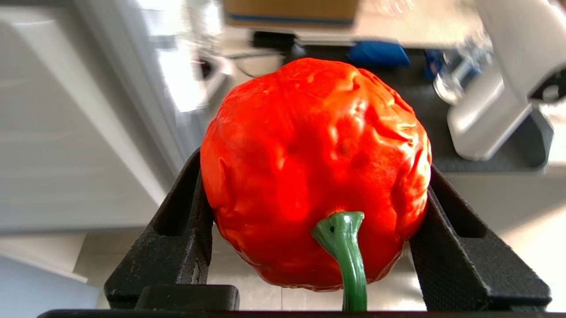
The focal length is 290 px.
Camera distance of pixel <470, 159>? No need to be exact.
approximately 44 cm
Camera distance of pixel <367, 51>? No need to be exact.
approximately 56 cm
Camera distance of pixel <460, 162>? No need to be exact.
approximately 44 cm
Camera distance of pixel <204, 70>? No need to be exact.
approximately 51 cm
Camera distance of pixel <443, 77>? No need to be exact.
approximately 53 cm
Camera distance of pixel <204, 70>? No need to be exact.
approximately 51 cm
